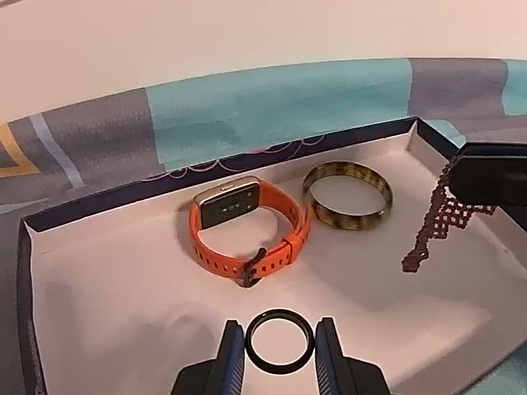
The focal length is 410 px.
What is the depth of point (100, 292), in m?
0.206
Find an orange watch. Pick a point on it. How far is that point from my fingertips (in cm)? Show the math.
Where the fingertips would meet: at (275, 334), depth ≈ 13.1 cm
Orange watch: at (220, 204), depth ≈ 23.7 cm
Ahead = object depth - fingertip depth = 23.7 - 13.1 = 10.6 cm
Right of the fingertips ≈ -3.3 cm
Down from the fingertips ≈ -4.9 cm
Distance = sqrt(ahead^2 + right^2 + down^2) = sqrt(10.6^2 + (-3.3)^2 + (-4.9)^2) = 12.1 cm
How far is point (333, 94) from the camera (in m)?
0.348
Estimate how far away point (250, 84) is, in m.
0.316
